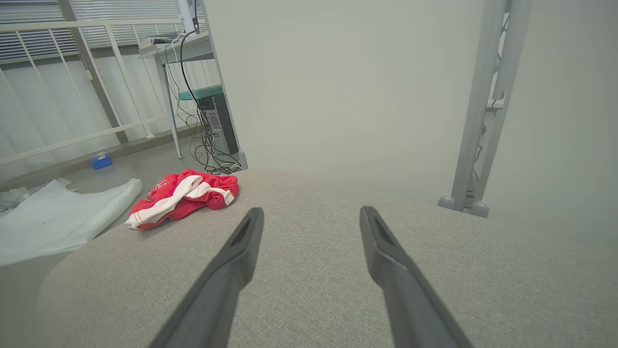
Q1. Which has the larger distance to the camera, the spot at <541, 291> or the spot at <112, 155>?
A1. The spot at <112, 155>

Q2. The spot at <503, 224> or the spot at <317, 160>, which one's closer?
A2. The spot at <503, 224>

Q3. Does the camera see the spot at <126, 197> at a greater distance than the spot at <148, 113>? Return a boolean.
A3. False

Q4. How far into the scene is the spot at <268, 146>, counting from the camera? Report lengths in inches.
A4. 40.6 inches

